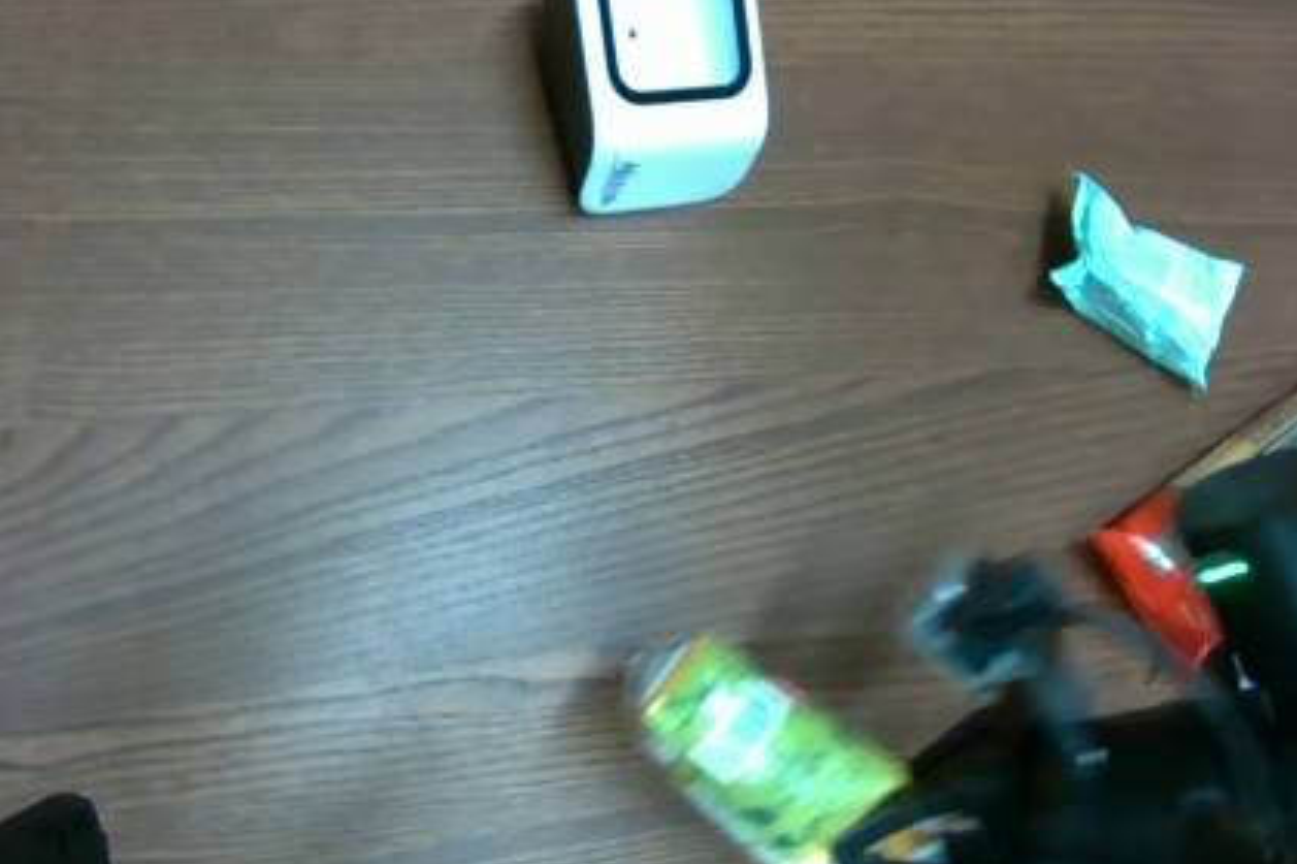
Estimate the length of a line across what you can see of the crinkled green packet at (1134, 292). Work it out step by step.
Real size ~ 6.4 cm
Opposite edges: (1111, 333), (1165, 239)
Size in pixels = sqrt((1165 - 1111)**2 + (333 - 239)**2) = 108 px
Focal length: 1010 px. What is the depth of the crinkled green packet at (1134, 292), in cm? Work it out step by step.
Depth = focal length * real size / size in pixels = 1010 * 6.4 / 108 = 59.9 cm
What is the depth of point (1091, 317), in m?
0.583
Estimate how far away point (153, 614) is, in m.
0.406
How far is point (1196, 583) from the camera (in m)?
0.309
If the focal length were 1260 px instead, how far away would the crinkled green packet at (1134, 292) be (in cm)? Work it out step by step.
Depth = focal length * real size / size in pixels = 1260 * 6.4 / 108 = 74.7 cm
